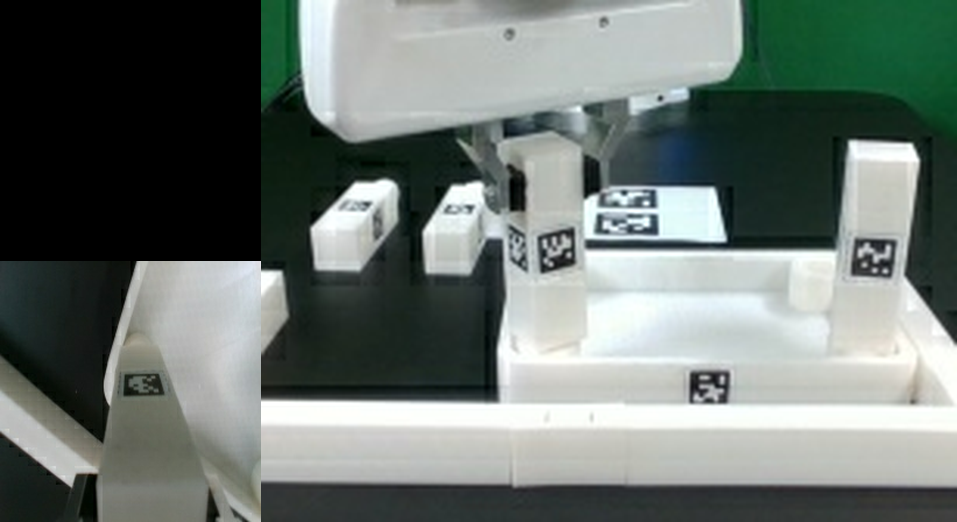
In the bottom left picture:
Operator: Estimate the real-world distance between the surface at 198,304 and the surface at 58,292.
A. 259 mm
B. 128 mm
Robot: B. 128 mm
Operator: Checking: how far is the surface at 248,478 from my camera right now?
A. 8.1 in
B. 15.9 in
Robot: A. 8.1 in
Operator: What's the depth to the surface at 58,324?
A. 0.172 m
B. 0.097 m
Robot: A. 0.172 m
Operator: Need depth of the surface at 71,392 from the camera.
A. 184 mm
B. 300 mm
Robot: A. 184 mm
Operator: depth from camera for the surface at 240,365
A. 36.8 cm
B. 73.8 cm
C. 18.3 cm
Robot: C. 18.3 cm
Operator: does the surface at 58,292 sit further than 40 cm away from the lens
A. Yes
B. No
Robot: B. No
